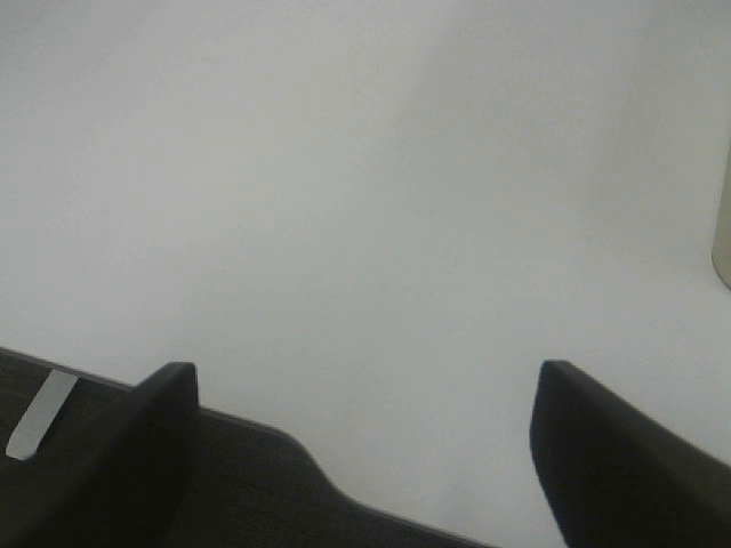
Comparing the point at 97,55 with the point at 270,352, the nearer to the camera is the point at 270,352.
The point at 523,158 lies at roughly 44.1 cm from the camera.
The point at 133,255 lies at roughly 40.8 cm from the camera.
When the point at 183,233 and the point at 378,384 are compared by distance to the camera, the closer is the point at 378,384.
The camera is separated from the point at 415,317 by 37.3 cm.
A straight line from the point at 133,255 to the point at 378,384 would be 19.9 cm long.
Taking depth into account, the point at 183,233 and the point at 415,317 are 18.0 cm apart.
